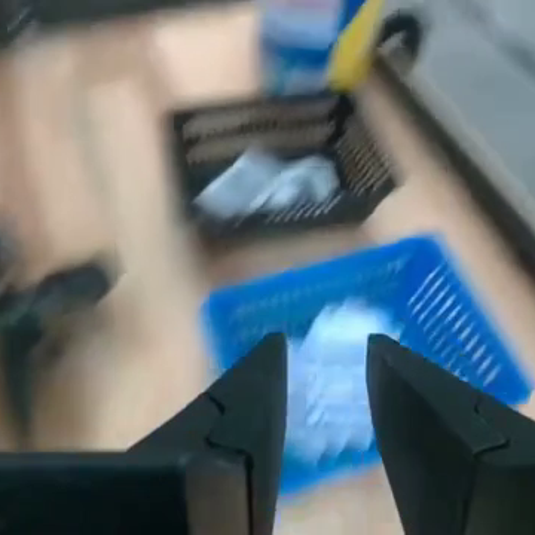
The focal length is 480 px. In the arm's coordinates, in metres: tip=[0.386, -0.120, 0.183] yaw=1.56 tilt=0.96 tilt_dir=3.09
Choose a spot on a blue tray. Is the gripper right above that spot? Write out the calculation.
Blue tray: pixel (459, 320)
Where the gripper would land: (280, 499)
Gap right in the picture ≈ 0.107 m
Gap up in the picture ≈ 0.094 m
Picture right, in the arm's axes = (cos(yaw), sin(yaw)) = (cos(1.56), sin(1.56)) = (0.011, 1.000)
Picture up, in the arm's axes = (-sin(yaw), cos(yaw)) = (-1.000, 0.011)
Move = gap right × picture right + gap up × picture up = 0.107 × (0.011, 1.000) + 0.094 × (-1.000, 0.011) = (-0.093, 0.108) m
Goal = tip + move = (0.386, -0.120) + (-0.093, 0.108) = (0.293, -0.012) m
Distance to move = √((-0.093)² + 0.108²) = 0.143 m
Lined up (within 0.02 m)? 0.143 ≥ 0.02, so no
